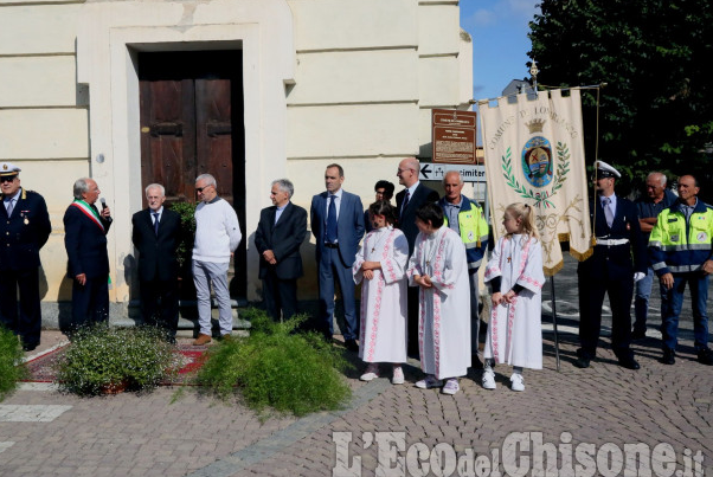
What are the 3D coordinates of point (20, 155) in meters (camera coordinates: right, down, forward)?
(-4.07, -1.00, 9.31)

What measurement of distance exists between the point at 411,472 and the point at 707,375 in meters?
3.79

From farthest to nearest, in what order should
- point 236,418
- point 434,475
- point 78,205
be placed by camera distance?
1. point 78,205
2. point 236,418
3. point 434,475

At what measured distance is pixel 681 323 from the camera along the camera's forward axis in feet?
32.8

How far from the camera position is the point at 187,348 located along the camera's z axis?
26.3 feet

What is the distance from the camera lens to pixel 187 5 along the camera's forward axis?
905cm

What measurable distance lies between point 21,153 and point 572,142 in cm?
641

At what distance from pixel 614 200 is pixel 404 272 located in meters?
2.29

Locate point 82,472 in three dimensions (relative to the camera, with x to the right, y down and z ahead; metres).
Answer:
(-1.63, 1.39, 4.57)

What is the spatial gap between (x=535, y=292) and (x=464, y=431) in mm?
1655

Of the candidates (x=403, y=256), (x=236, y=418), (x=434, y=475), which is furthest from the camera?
(x=403, y=256)

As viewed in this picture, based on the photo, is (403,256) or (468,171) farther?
(468,171)

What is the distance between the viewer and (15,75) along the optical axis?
9294 millimetres

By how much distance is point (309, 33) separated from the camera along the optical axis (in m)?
9.08

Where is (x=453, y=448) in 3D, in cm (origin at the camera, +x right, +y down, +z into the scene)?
(62, 136, 500)

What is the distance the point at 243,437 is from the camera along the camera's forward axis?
206 inches

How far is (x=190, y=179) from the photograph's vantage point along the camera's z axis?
9.48 metres

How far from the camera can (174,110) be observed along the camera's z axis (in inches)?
375

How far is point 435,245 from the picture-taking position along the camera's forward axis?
6435 mm

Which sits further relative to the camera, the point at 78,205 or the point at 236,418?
the point at 78,205

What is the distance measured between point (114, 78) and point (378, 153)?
3.24m

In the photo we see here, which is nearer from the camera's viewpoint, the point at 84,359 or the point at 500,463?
the point at 500,463

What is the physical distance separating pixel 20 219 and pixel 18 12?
2.85 m
